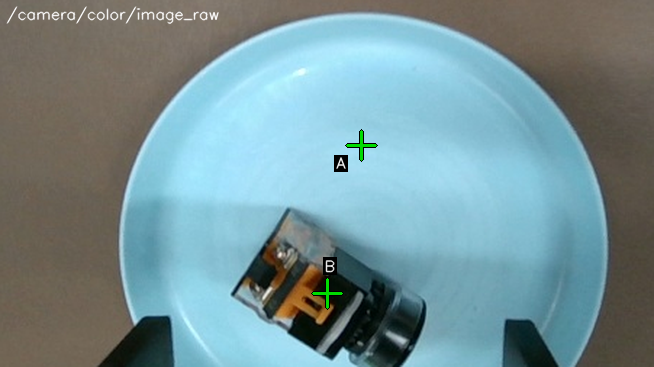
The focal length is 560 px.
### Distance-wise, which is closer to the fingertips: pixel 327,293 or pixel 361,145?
pixel 327,293

